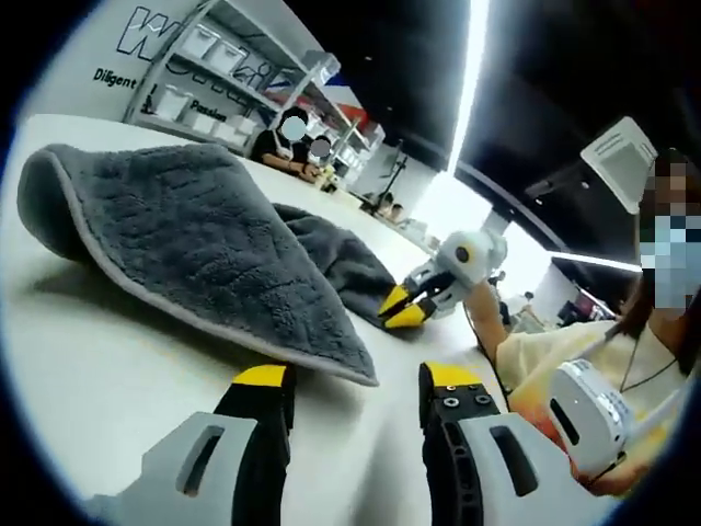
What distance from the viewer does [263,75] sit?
2030 mm

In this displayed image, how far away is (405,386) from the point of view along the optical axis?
7.57 inches

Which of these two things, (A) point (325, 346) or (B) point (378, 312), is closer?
(A) point (325, 346)

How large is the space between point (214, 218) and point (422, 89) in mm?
4025

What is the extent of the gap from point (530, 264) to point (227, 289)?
23.320 ft

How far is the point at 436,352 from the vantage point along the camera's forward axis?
29.4 cm

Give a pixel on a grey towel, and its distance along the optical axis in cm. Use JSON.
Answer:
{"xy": [186, 236], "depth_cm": 12.1}

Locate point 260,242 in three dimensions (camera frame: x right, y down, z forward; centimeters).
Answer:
(-6.1, -1.3, 14.0)

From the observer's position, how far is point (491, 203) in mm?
5456

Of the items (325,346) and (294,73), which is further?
(294,73)

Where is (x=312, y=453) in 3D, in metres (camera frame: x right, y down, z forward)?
(-0.022, 0.101, 0.092)

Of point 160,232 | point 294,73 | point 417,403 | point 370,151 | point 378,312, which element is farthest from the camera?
point 370,151

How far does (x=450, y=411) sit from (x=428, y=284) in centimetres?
25.7

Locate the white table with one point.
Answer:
[121, 373]

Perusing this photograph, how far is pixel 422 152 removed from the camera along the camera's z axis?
561.1 centimetres

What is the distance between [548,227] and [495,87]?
4422 mm

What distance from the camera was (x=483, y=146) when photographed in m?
3.63

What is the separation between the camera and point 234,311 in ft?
0.39

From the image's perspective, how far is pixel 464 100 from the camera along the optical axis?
206.0cm
